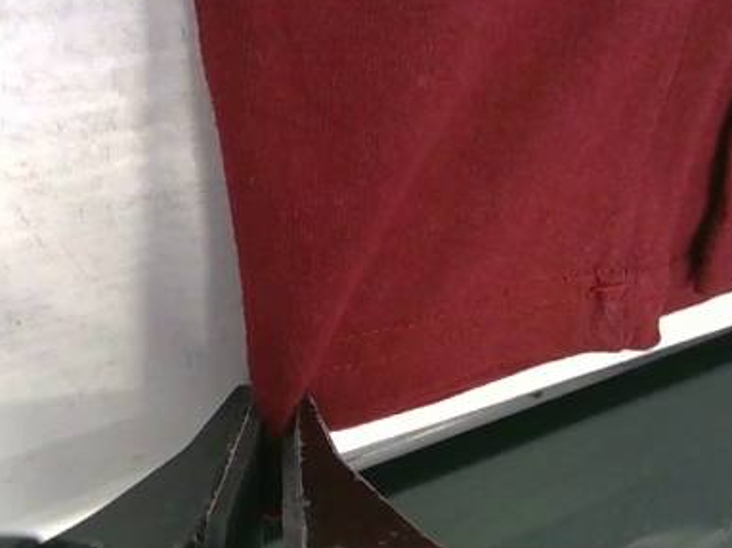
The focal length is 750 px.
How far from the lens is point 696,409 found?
0.242 m

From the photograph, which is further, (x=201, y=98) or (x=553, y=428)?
(x=553, y=428)

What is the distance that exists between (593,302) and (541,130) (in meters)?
0.054

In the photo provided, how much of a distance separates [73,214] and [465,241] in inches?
3.09

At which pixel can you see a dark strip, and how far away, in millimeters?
(646, 432), 234 millimeters

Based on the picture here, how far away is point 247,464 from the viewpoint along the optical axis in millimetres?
102

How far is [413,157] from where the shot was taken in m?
0.139

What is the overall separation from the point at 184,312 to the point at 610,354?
124 mm

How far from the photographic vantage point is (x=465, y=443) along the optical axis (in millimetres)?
192

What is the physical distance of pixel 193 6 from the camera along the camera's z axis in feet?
0.358

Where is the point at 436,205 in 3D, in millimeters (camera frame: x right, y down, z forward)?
(13, -13, 149)

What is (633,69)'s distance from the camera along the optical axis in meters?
0.160

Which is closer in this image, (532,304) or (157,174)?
(157,174)

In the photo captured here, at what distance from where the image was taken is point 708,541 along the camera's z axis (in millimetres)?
300

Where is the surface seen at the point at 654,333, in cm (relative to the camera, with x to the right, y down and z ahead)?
(7.6, 1.6, 20.6)

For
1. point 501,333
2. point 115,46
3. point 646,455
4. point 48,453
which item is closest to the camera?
point 115,46

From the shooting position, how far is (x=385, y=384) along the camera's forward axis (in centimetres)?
16.3

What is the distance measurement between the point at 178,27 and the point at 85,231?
0.112 ft
